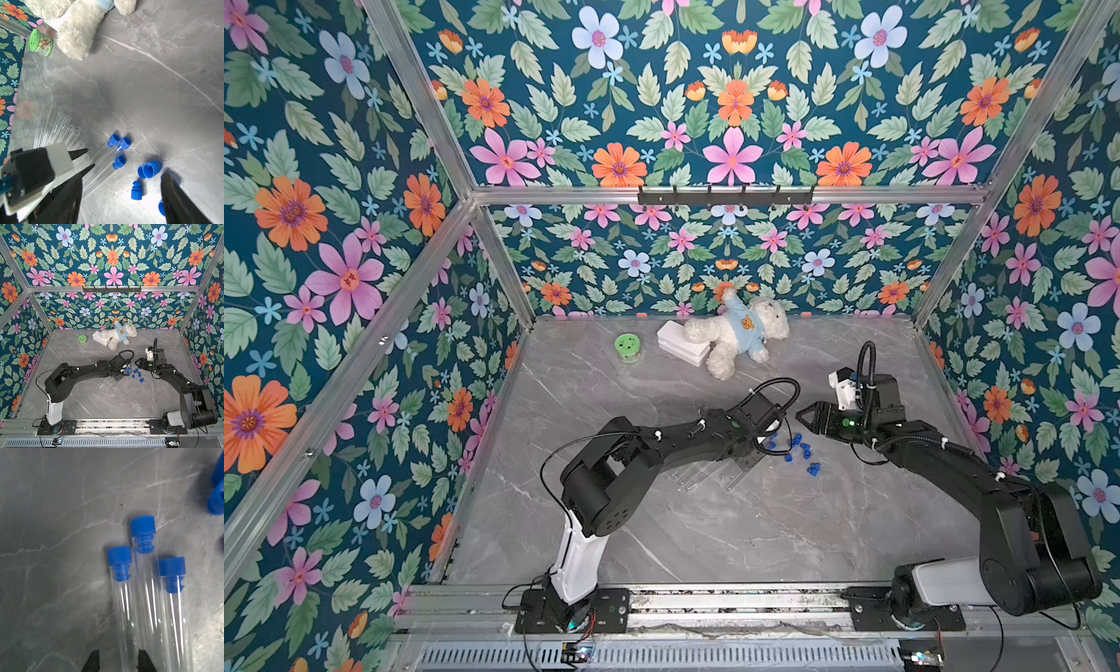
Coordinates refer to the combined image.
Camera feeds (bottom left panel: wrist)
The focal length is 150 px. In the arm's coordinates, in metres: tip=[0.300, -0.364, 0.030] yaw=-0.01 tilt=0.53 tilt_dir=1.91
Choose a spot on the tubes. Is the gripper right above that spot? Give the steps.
Tubes: at (147, 604)
Where the gripper would land: (127, 646)
Gap right in the image ~ 0.015 m
Gap up in the image ~ 0.029 m
Image right, in the arm's axes = (cos(yaw), sin(yaw)) = (cos(-0.01), sin(-0.01)) = (1.000, -0.010)
Image up, in the arm's axes = (-sin(yaw), cos(yaw)) = (0.010, 1.000)
Move = gap right * image right + gap up * image up = 0.015 * (1.000, -0.010) + 0.029 * (0.010, 1.000) = (0.015, 0.029) m
New position = tip + move = (0.300, -0.364) + (0.015, 0.029) = (0.315, -0.335) m
Length of the move = sqrt(0.015**2 + 0.029**2) = 0.033 m
Lined up (within 0.02 m)? 0.033 >= 0.02, so no
